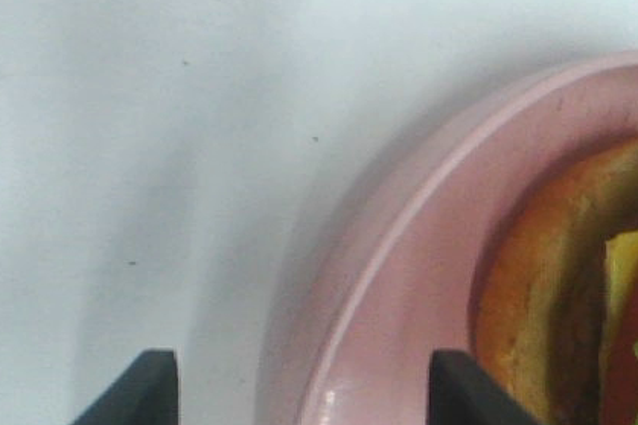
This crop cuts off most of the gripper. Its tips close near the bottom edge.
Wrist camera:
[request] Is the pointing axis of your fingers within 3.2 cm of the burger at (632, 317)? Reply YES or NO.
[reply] NO
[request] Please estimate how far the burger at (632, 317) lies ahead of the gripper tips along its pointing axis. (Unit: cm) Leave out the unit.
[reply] 4
